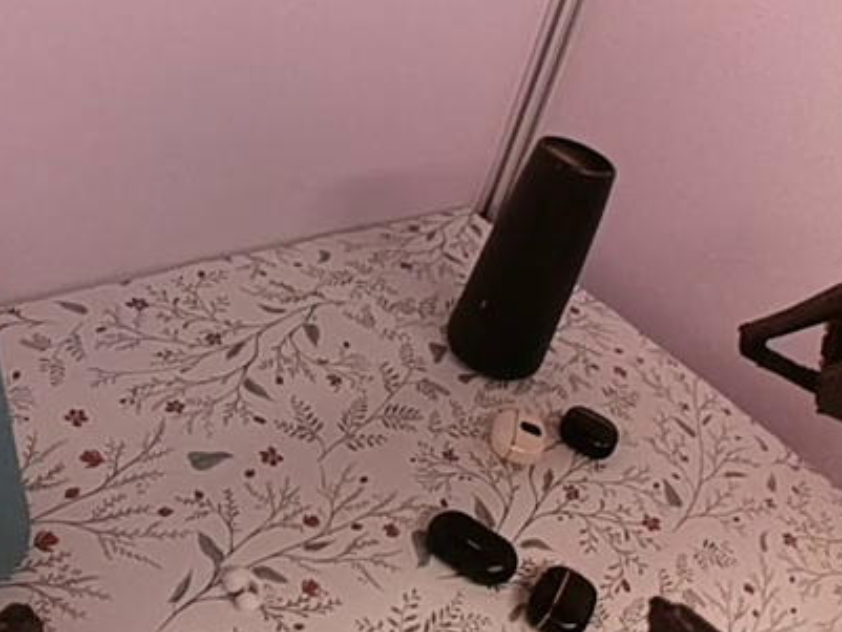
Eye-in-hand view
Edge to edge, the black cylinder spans 0.086m.
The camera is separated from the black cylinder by 0.583m.
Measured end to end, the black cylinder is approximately 0.224m.
